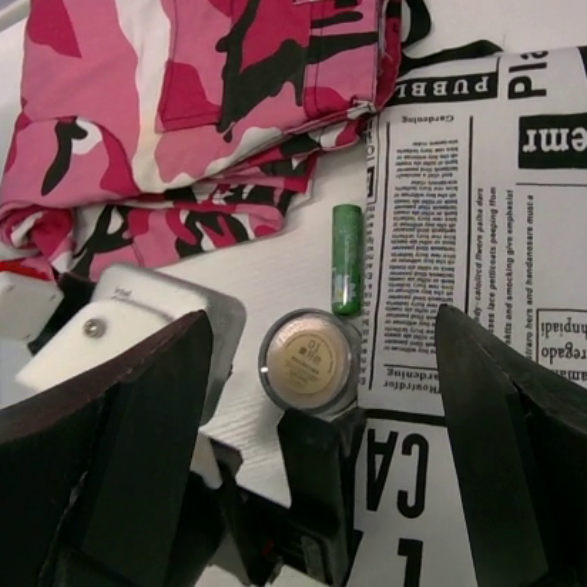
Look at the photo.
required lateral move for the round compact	Left
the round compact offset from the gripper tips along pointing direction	8 cm
